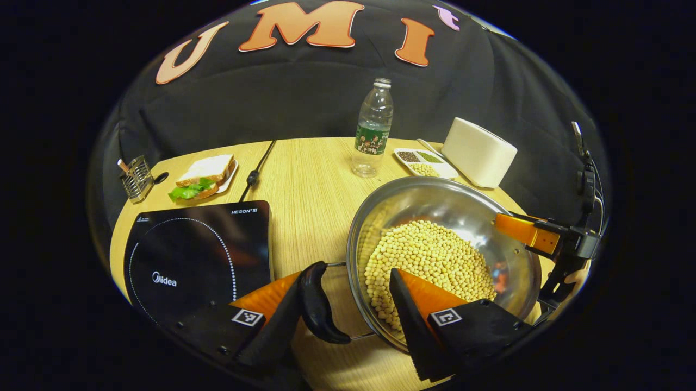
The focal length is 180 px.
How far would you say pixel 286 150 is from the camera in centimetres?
42.2

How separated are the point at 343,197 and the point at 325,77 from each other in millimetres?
452

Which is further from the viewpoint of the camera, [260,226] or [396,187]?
[396,187]

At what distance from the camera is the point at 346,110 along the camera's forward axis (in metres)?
0.527

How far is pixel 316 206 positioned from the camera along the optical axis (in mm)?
272

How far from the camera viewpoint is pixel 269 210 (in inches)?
7.38

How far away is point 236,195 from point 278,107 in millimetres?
375

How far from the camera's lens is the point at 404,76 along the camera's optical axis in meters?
0.463

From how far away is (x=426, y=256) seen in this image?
0.669 ft

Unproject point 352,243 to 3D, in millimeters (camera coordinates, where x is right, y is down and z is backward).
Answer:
(4, 43, -143)

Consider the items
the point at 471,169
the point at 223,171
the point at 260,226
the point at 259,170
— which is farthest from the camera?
the point at 471,169

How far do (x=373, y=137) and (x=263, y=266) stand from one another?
0.935ft

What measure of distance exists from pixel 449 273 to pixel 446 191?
0.137 meters

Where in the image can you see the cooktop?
(198, 256)

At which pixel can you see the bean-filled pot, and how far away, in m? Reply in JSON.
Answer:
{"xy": [443, 260], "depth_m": 0.197}

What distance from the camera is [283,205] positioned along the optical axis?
26.2 centimetres

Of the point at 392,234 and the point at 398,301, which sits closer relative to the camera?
the point at 398,301

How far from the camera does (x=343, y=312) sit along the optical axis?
14.6cm

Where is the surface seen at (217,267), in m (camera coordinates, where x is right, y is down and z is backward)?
(-0.119, 0.072, -0.113)
